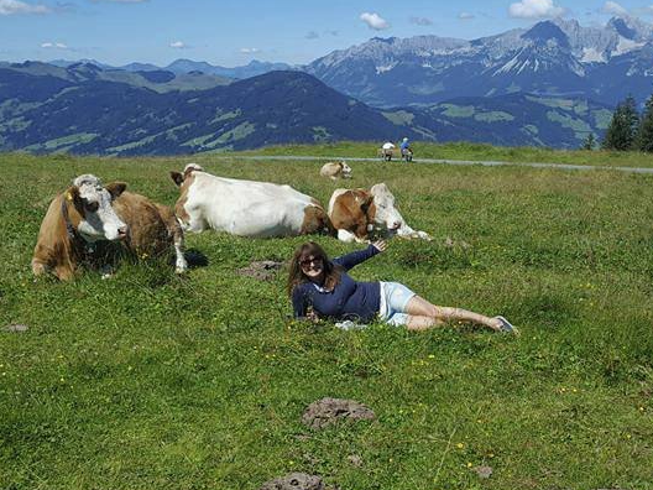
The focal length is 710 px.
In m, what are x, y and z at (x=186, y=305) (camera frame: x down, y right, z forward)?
(0.85, -1.98, 10.07)

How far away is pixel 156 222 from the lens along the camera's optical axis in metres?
12.6

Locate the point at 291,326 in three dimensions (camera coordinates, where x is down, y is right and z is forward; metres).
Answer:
(1.04, -0.45, 9.18)

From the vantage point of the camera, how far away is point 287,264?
12728 millimetres

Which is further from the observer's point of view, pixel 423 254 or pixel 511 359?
pixel 423 254

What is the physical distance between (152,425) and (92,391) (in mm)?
935

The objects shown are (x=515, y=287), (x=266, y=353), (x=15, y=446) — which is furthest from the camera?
(x=515, y=287)

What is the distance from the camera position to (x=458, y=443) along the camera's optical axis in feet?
20.8

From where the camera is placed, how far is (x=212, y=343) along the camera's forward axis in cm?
857

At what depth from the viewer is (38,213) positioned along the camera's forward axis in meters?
15.7

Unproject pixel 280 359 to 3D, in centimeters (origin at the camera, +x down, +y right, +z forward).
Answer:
(131, -53, 814)

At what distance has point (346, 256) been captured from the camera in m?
10.0

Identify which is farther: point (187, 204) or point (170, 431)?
point (187, 204)

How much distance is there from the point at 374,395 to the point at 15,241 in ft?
28.2

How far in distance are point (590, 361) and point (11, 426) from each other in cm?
617

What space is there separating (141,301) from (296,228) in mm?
5838

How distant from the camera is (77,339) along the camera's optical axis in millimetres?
8693

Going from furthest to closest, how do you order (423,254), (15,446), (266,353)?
(423,254) → (266,353) → (15,446)

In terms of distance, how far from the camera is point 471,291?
11034 millimetres

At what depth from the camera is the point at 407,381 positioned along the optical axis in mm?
7684

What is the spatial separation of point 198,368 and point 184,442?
1.63 meters

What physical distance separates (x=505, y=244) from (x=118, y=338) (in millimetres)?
9065

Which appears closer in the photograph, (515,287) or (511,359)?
(511,359)
